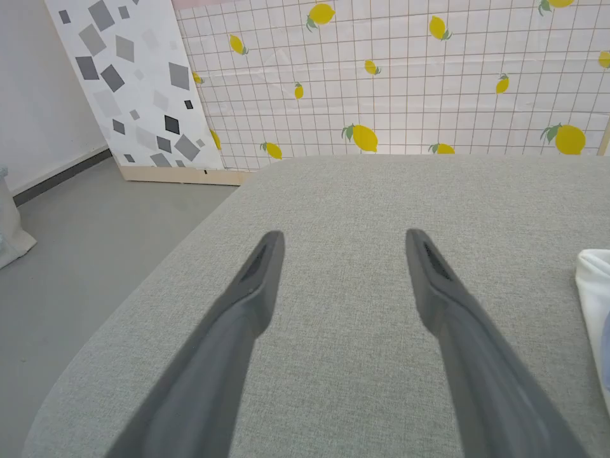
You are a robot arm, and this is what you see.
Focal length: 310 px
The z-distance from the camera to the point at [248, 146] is 1.133 m.
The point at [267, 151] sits 1.120 m from the camera.
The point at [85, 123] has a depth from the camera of 1.638 m.
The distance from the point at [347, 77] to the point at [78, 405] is 0.910 m.
